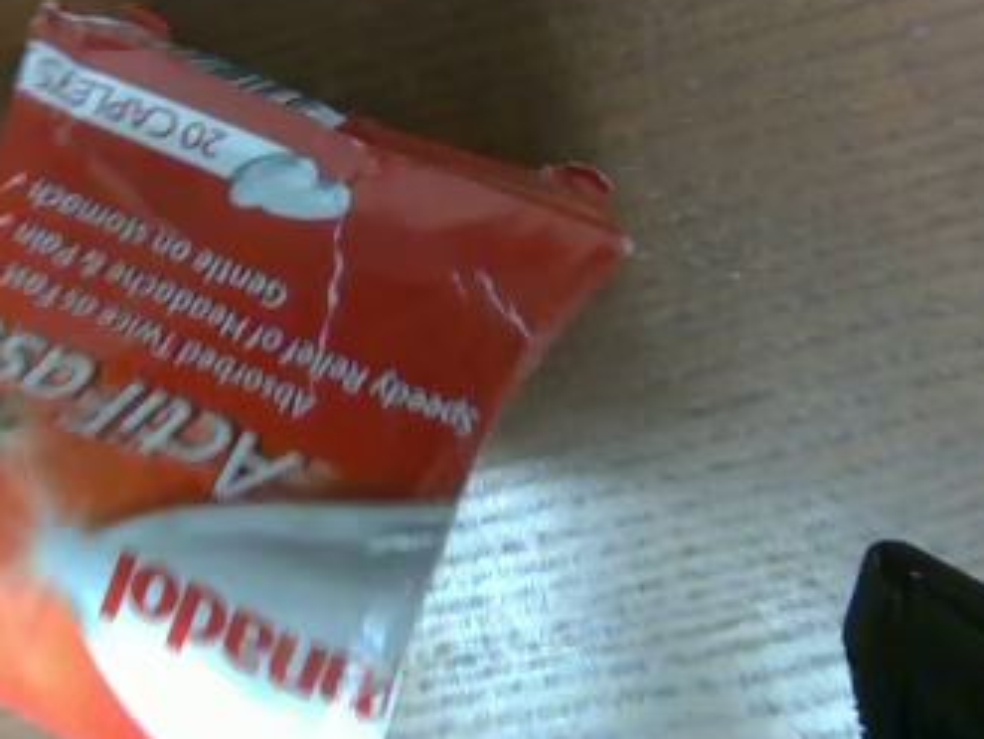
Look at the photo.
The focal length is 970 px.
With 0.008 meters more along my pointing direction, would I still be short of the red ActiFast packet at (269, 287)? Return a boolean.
True
